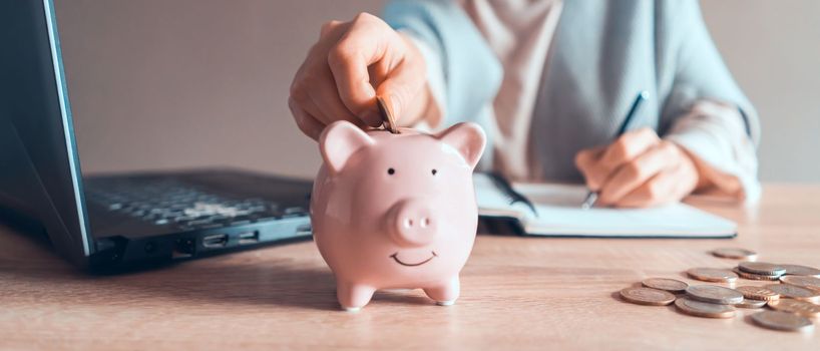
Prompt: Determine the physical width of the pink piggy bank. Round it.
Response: Roughly 8 centimeters

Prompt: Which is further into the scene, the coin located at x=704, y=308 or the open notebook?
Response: The open notebook

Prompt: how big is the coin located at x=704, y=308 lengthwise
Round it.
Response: Roughly 3 centimeters

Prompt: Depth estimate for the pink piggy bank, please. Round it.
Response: Roughly 49 centimeters

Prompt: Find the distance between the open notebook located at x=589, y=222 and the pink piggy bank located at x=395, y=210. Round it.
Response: Roughly 23 centimeters

